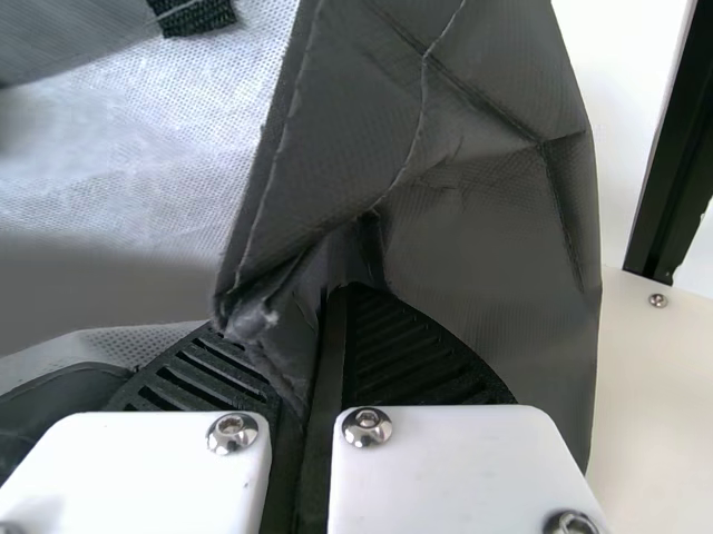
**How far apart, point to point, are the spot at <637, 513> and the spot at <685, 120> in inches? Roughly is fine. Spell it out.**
ten inches

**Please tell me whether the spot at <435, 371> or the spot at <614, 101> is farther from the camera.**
the spot at <614, 101>

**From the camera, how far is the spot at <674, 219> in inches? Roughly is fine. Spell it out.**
thirteen inches

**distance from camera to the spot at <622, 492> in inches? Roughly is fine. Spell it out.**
twelve inches

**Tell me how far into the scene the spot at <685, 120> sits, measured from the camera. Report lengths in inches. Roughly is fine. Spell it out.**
eleven inches

